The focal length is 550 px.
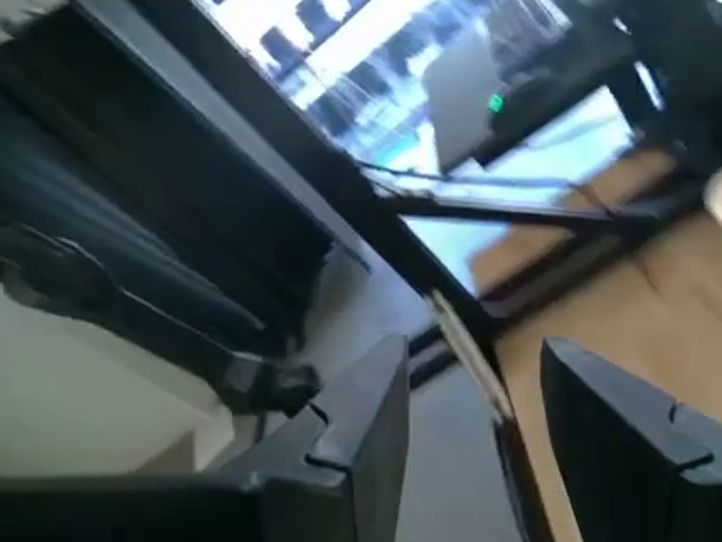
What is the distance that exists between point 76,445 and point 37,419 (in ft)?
0.747

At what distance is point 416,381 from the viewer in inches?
26.92

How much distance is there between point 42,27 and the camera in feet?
8.067

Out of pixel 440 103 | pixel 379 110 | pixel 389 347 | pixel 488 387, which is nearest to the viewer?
pixel 389 347

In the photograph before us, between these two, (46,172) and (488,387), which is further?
(46,172)

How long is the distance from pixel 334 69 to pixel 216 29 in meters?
3.088

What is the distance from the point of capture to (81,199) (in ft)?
8.810

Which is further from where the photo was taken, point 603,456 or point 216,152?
point 216,152

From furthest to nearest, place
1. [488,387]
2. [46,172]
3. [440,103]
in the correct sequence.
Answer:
[46,172] → [440,103] → [488,387]

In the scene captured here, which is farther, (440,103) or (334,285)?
(334,285)

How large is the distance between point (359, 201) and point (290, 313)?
251.8 centimetres

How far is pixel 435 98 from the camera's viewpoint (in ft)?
3.736

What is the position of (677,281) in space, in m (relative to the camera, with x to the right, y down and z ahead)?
(0.316, 0.011, 0.510)

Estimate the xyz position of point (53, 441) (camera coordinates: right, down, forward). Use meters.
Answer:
(-1.534, 0.859, 2.966)

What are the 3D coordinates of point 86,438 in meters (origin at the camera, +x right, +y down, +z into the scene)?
(-1.376, 0.849, 2.969)

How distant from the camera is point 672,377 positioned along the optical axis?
45.1 centimetres

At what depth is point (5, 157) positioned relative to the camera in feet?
8.415

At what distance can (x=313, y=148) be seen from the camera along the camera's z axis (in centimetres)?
50.7

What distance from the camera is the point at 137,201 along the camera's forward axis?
8.827ft

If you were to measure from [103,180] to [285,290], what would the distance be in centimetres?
98.7

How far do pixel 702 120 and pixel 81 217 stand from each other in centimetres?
271.3

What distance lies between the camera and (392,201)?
54.1cm

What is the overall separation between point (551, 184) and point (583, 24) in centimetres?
30.6
